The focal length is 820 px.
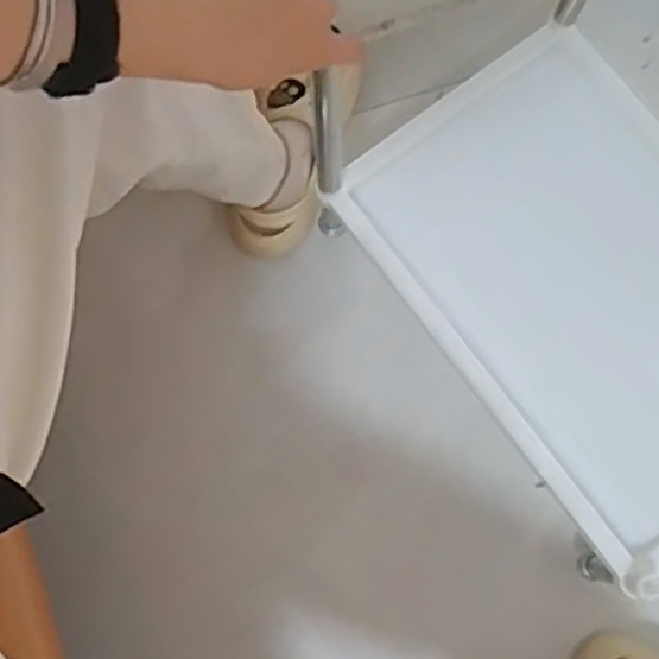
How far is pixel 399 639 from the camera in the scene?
85.7 cm

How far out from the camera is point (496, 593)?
0.854 meters

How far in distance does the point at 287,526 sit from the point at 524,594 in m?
0.256

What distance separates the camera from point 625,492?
28.04 inches

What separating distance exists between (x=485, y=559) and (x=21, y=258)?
2.013ft

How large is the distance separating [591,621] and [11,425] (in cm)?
61.8

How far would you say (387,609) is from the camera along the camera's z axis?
2.857 feet

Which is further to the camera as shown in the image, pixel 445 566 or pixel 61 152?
pixel 445 566

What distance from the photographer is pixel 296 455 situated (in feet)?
3.036

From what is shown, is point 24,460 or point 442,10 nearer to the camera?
point 24,460

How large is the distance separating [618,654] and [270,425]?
16.40 inches

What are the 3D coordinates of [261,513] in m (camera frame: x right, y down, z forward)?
(-0.074, 0.201, 0.915)

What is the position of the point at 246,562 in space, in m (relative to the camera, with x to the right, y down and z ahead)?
(-0.089, 0.250, 0.903)

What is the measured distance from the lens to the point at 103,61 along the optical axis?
13.31 inches

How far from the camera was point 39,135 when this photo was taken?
0.418 m

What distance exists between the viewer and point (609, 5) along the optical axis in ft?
3.022

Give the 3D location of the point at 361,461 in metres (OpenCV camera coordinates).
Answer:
(0.036, 0.145, 0.918)

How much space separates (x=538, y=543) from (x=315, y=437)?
261 millimetres

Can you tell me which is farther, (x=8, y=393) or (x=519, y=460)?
(x=519, y=460)

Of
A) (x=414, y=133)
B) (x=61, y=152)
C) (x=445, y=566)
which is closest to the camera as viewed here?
(x=61, y=152)

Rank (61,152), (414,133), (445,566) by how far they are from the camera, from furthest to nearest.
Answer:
(445,566) > (414,133) > (61,152)

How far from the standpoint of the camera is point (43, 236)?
0.428 meters

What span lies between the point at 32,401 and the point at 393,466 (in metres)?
0.533
